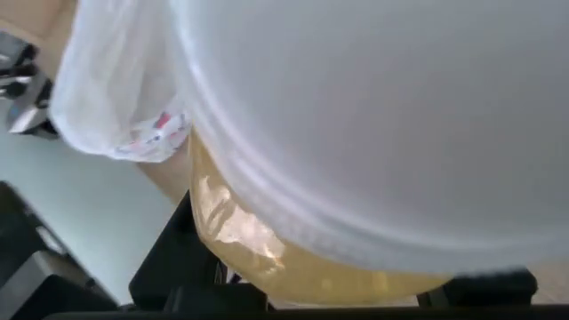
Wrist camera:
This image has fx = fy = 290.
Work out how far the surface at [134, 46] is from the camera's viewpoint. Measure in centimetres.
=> 45.1 centimetres or so.
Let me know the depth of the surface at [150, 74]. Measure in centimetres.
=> Its depth is about 44.8 centimetres.
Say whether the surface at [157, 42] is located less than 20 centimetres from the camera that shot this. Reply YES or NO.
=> NO
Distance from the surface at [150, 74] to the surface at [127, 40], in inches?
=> It's about 2.3 inches.
